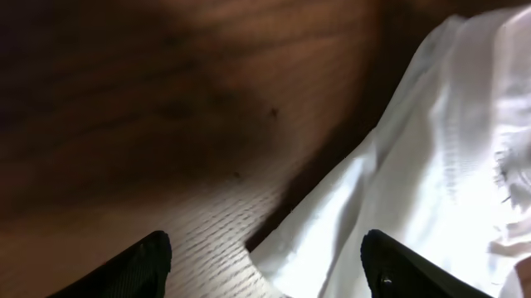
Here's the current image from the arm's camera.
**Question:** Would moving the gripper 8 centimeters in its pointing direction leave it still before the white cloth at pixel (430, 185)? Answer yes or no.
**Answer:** No

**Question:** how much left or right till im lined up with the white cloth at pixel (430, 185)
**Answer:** I'd say 10.0 centimeters right.

